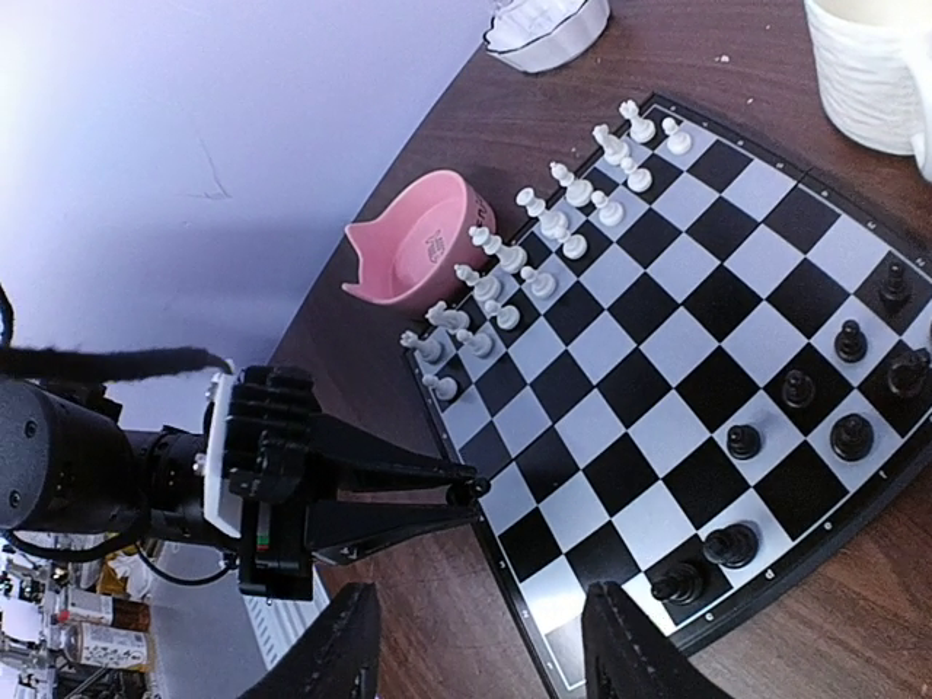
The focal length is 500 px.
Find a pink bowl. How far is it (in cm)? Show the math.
Pixel: (409, 248)
Edges: (351, 293), (486, 204)
Size in pixels = √((486 − 351)² + (293 − 204)²) = 162 px
Actual size ≈ 13.1 cm
Depth = focal length × actual size ÷ size in pixels = 500 × 13.1 ÷ 162 = 40.4 cm
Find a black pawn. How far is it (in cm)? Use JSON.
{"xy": [730, 546], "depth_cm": 17.4}
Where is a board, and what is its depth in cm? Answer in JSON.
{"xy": [597, 414], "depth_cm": 25.2}
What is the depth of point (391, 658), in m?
0.296
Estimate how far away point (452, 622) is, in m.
0.278
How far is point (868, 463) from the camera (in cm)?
15.2
